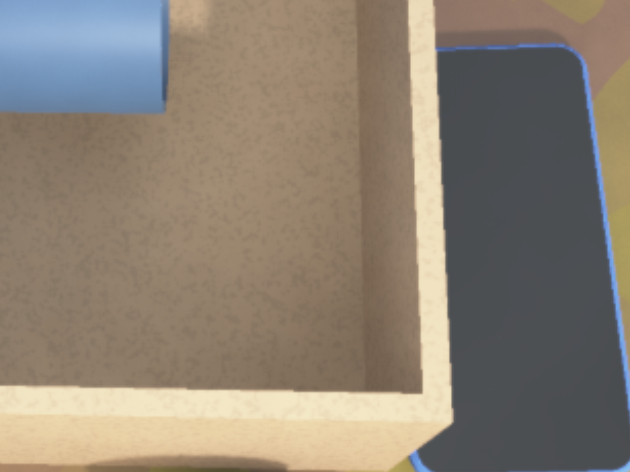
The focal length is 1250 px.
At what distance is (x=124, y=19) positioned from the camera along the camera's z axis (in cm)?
36.9

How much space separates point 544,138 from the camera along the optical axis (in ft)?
1.503

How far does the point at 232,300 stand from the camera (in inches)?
17.23

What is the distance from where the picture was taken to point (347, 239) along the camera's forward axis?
44.7cm

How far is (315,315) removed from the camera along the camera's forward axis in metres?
0.439

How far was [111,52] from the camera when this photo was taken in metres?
0.372
